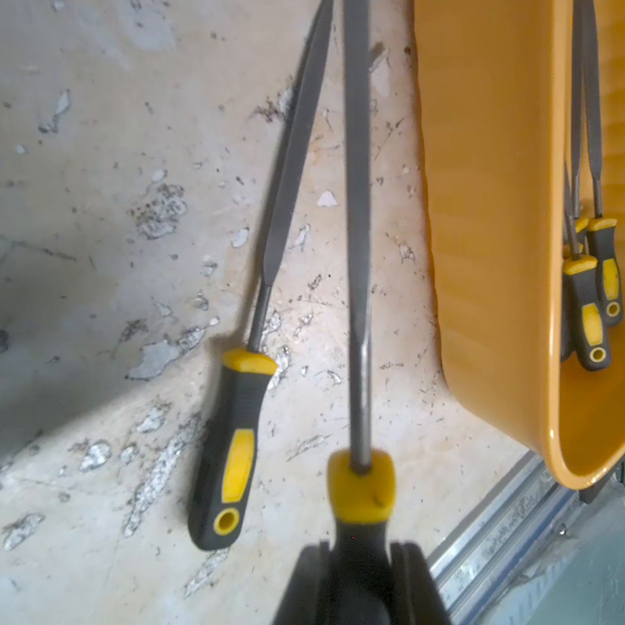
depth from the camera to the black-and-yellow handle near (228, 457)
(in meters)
Depth: 0.14 meters.
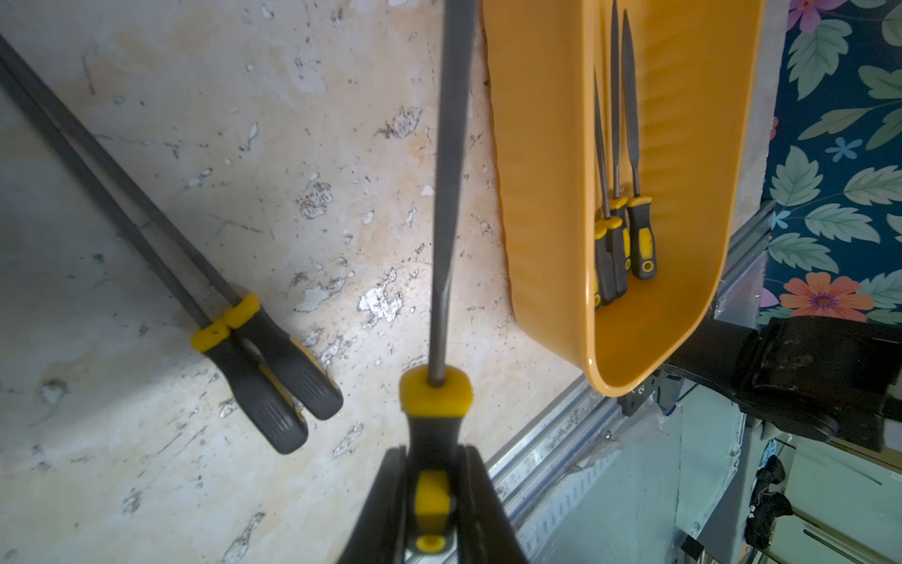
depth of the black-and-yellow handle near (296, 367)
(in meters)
Depth: 0.13 meters.
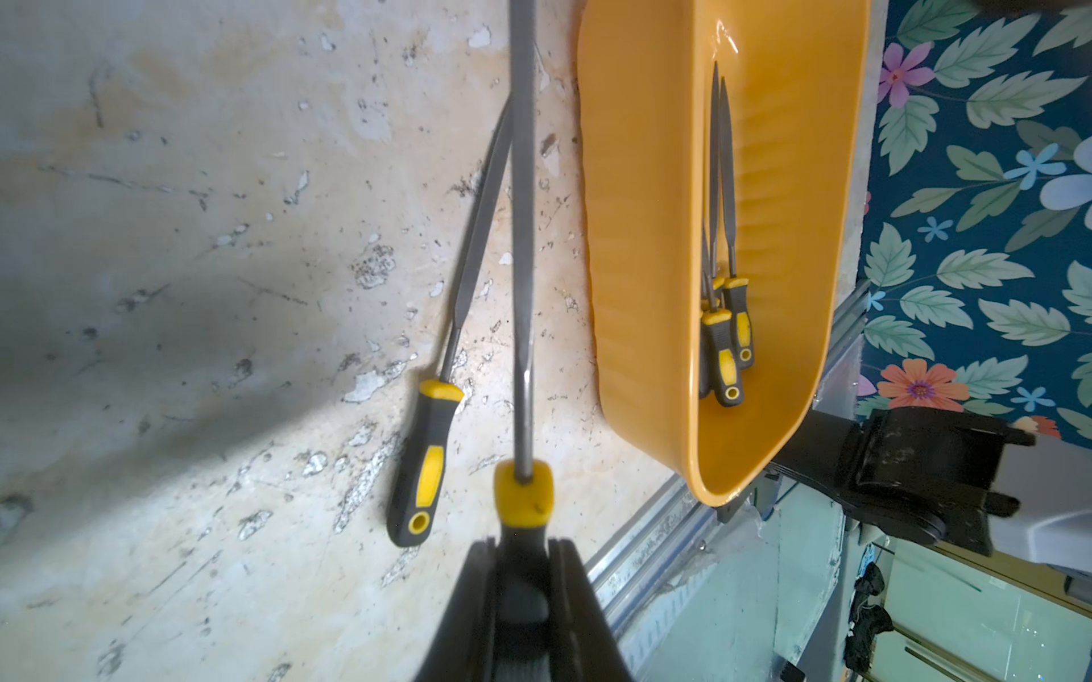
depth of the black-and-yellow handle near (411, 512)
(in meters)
Depth: 0.14 meters.
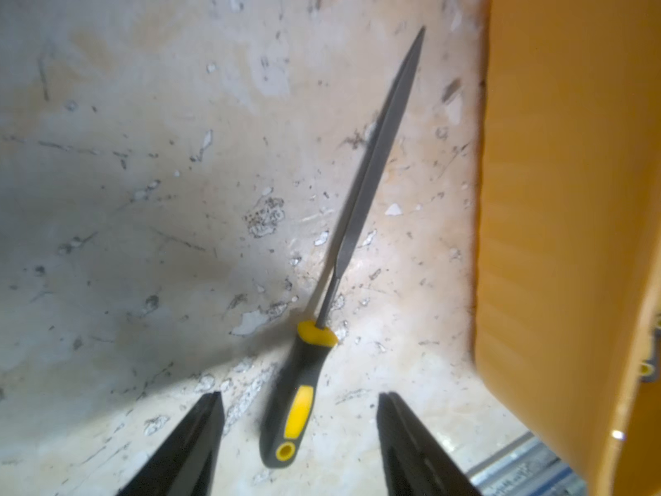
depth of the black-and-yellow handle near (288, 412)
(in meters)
Depth: 0.11 meters.
